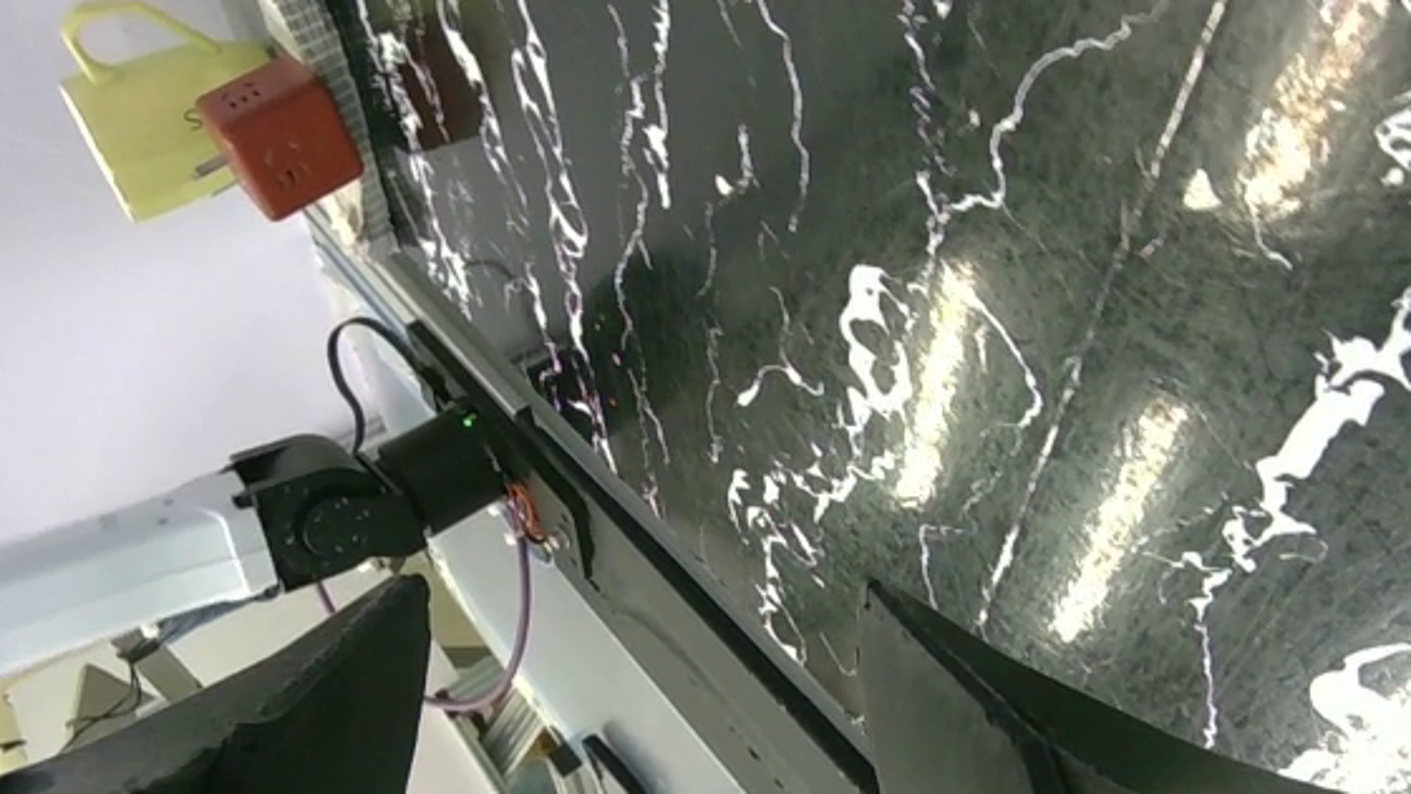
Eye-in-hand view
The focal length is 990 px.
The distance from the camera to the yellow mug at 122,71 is 53.1 centimeters.
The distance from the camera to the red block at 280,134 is 48.8 centimeters.
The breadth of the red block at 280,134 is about 6.0 centimeters.
